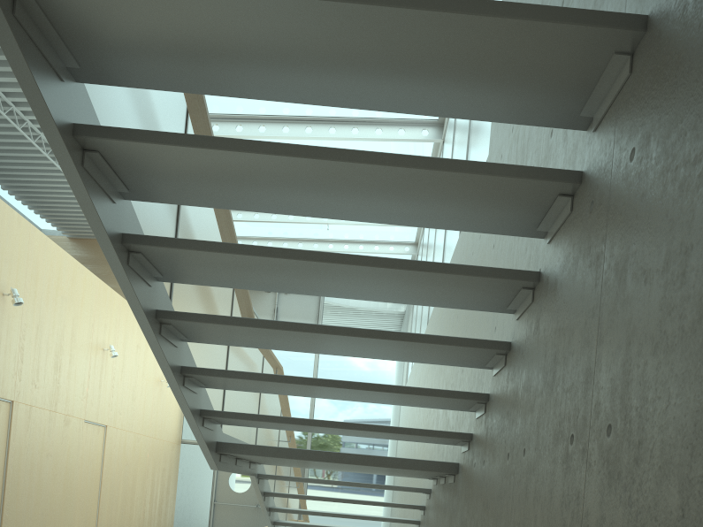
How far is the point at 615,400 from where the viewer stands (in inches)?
67.0

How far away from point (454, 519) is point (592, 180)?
9.15 ft

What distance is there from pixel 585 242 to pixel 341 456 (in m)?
2.72

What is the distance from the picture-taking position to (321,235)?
15.3m

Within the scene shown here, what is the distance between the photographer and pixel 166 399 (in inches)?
589

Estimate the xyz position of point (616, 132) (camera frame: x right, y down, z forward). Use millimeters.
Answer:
(680, -321, 2077)

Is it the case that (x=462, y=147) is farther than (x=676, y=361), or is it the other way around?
(x=462, y=147)

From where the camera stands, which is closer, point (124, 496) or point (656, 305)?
point (656, 305)

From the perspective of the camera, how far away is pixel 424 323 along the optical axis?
35.4 ft

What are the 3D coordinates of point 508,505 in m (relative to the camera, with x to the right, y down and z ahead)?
(0.61, 0.91, 2.76)

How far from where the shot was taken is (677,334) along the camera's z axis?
1.41 meters

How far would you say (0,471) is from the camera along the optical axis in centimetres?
837

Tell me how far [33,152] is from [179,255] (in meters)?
8.63

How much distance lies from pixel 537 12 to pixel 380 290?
1351 millimetres

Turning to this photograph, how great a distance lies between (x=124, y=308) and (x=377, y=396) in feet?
31.0

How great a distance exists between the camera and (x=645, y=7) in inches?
78.9

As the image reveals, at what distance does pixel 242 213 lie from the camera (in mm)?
13975

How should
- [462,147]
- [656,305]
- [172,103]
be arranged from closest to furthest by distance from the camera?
[656,305] → [172,103] → [462,147]

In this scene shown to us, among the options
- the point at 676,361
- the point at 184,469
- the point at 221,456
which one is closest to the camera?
the point at 676,361

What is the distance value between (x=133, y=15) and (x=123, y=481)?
11.6 metres

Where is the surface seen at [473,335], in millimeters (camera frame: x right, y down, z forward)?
(733, 422, 4570)

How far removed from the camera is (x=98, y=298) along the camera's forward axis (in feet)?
37.4

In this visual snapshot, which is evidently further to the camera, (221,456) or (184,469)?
(184,469)
